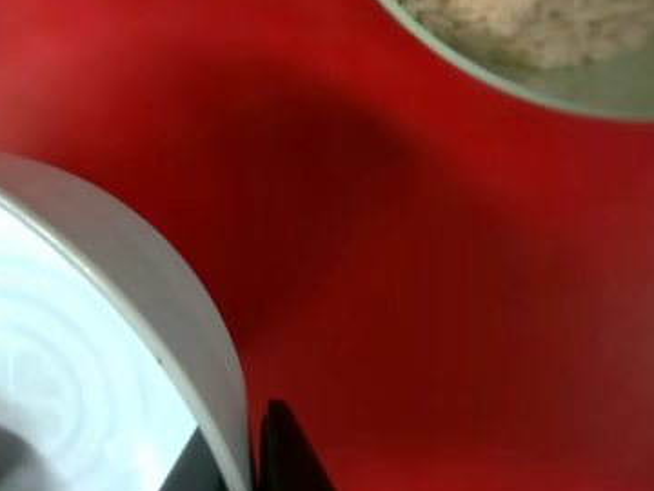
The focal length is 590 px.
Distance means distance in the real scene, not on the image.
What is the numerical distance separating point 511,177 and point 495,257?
2.0cm

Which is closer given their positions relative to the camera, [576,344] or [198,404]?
[198,404]

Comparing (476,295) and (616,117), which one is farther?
(476,295)

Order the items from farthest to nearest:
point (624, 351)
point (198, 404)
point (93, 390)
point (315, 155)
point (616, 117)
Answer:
point (624, 351)
point (315, 155)
point (93, 390)
point (616, 117)
point (198, 404)

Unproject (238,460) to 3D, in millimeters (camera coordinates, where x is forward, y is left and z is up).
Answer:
(73, 11, -26)

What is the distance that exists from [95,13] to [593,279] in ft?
0.45

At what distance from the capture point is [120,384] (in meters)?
0.12

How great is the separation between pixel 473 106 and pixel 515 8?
2.6 centimetres

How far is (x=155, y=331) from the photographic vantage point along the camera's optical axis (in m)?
0.07

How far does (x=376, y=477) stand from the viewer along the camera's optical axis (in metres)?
0.16

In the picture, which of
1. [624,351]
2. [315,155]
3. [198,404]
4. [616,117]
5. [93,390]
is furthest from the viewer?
[624,351]

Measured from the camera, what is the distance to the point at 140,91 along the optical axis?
5.30 inches

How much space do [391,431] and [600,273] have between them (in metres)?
0.07

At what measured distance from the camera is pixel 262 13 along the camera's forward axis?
133 mm

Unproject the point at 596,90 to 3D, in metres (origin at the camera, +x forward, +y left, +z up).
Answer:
(0.114, -0.049, 0.029)

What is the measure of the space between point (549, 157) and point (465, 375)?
0.06 meters

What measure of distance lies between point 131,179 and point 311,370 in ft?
0.22

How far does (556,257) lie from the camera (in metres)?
0.15

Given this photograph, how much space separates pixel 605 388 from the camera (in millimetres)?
164

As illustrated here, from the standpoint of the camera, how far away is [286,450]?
0.246 feet

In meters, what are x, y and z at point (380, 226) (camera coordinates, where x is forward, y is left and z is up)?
(0.148, -0.013, 0.005)

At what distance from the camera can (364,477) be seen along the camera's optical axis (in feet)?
0.54

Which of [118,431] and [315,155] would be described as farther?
[315,155]
